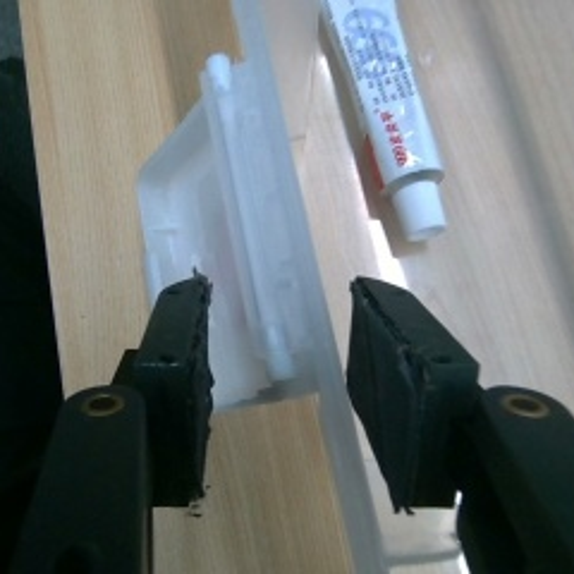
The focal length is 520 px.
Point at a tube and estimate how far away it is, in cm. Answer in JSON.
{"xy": [364, 29], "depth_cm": 18.7}
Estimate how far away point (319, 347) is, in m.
0.089
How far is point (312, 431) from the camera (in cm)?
17.6
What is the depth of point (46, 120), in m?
0.211
